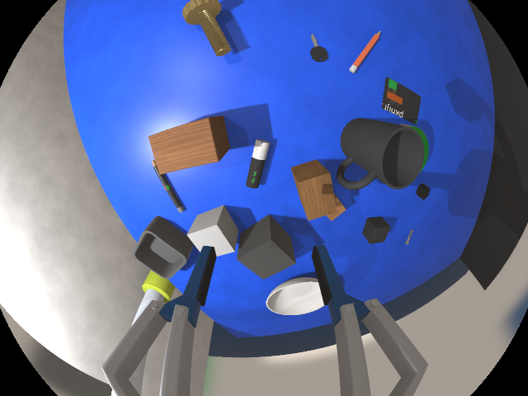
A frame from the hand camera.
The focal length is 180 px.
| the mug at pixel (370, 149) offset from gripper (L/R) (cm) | 11.0 to the right |
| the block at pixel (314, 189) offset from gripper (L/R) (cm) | 5.9 to the right |
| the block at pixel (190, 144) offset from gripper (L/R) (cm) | 7.4 to the left |
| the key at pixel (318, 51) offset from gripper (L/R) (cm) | 7.1 to the right |
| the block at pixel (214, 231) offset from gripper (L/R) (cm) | 6.6 to the left |
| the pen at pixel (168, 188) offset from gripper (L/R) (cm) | 14.8 to the left |
